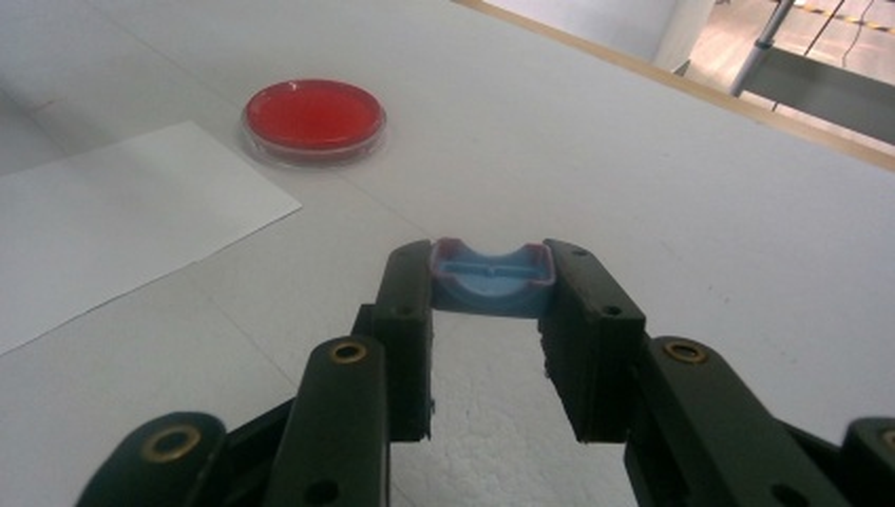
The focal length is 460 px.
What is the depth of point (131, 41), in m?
0.326
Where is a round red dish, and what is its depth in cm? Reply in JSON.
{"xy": [315, 121], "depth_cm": 25.6}
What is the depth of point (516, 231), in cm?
23.0
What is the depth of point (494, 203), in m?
0.244
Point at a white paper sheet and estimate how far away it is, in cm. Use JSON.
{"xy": [123, 212], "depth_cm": 20.5}
